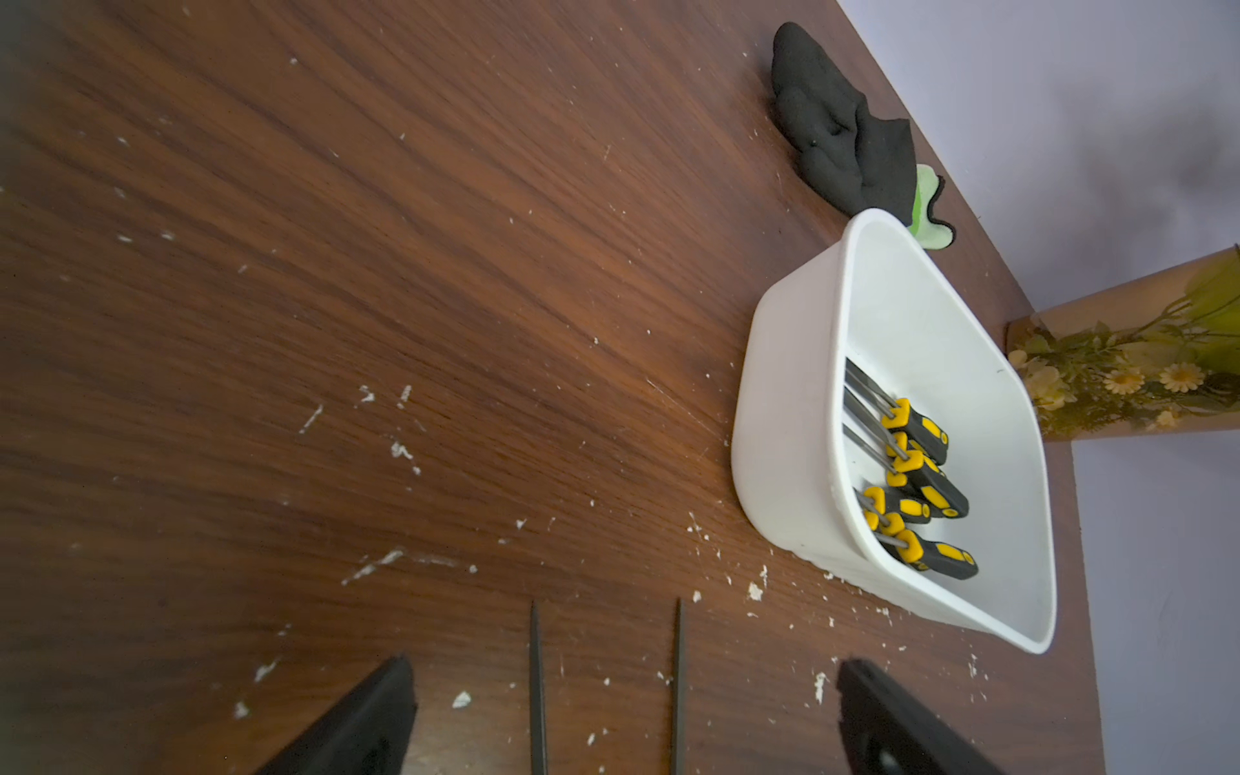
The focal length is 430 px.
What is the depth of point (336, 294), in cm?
13.4
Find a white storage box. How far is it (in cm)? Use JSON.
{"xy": [872, 305], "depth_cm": 25.9}
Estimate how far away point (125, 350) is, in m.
0.11
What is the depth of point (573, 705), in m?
0.15
